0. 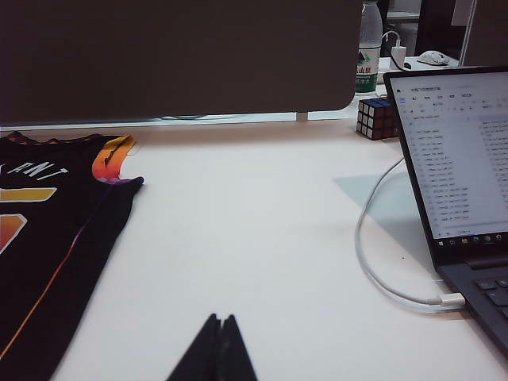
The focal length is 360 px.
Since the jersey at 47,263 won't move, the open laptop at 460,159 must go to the left in the image to meet it.
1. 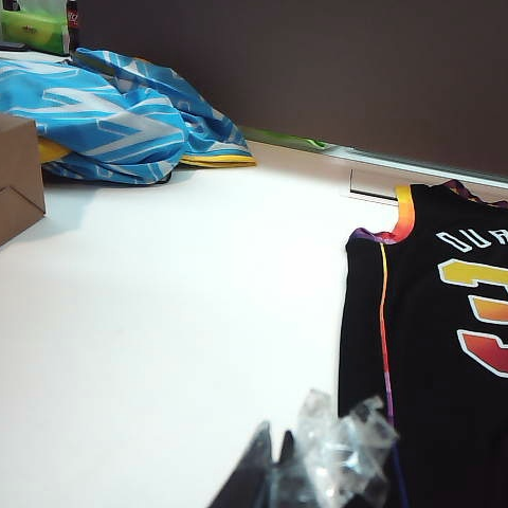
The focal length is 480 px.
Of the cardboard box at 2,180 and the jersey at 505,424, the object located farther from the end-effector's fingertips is the cardboard box.
